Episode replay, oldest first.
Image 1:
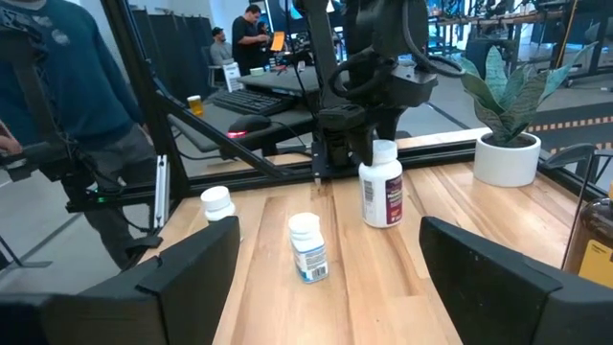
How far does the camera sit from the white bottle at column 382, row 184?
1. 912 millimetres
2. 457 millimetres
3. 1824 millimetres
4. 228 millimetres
2. 457 millimetres
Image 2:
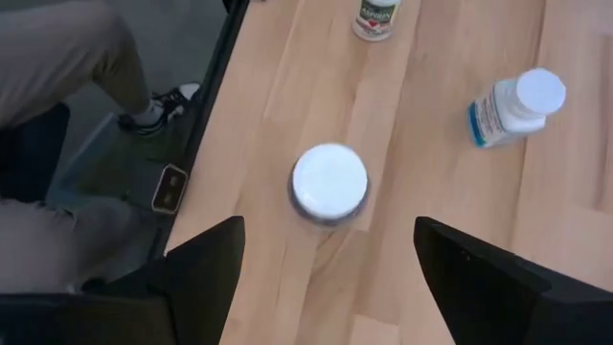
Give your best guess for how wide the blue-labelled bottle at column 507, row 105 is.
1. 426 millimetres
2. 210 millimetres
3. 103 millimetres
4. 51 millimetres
4. 51 millimetres
